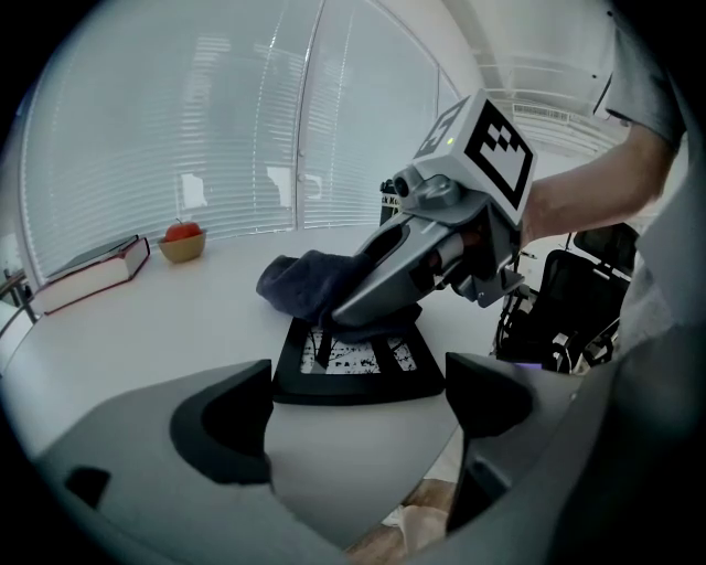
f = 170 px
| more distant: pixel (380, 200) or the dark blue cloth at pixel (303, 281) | Pixel (380, 200). |
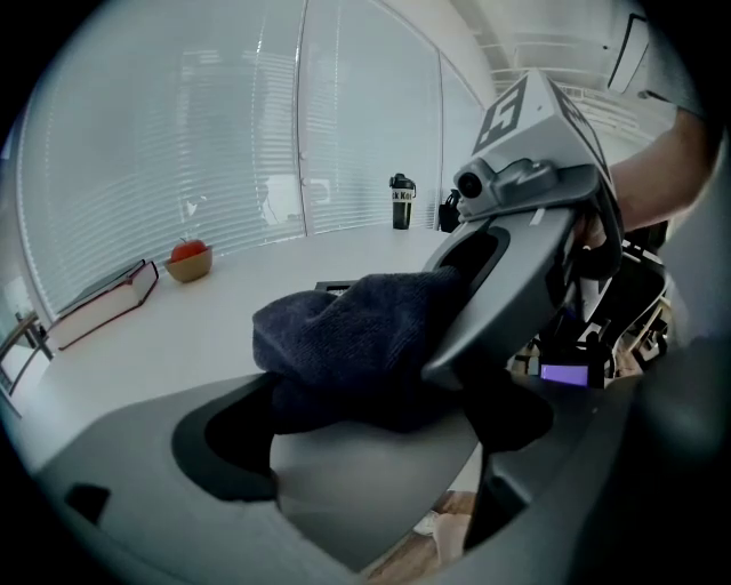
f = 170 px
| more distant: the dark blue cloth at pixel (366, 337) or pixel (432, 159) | Pixel (432, 159). |
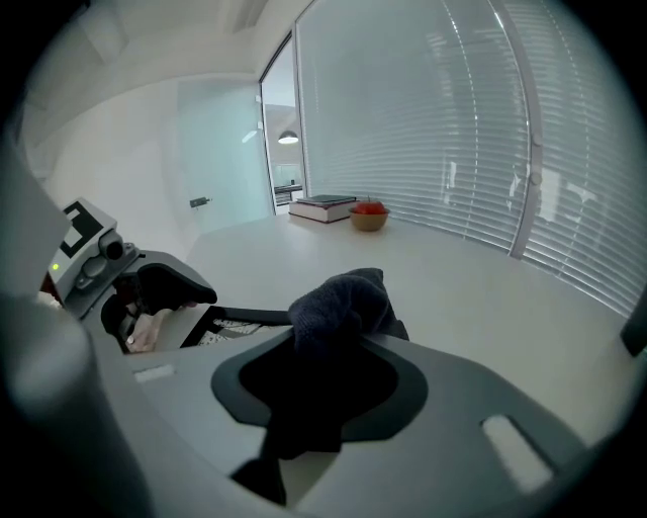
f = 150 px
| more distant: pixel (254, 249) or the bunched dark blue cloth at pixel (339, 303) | Pixel (254, 249). |
